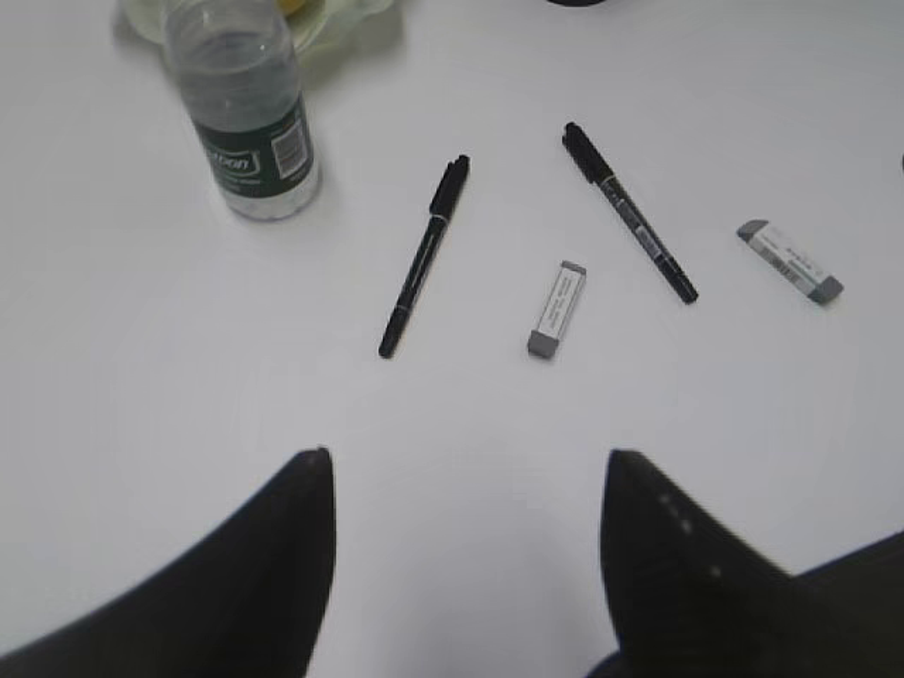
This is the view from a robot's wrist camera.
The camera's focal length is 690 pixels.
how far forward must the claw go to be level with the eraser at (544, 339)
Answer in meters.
Close to 0.241 meters.

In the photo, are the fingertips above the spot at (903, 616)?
Yes.

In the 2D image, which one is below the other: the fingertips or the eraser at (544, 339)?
In the 2D image, the fingertips are below the eraser at (544, 339).

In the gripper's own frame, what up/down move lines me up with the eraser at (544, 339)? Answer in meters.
Go 0.074 meters down.

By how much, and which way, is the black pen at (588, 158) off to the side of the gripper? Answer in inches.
Close to 3.1 inches right.

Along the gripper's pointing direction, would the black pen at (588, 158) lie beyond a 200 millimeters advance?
Yes

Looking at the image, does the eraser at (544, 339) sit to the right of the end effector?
Yes

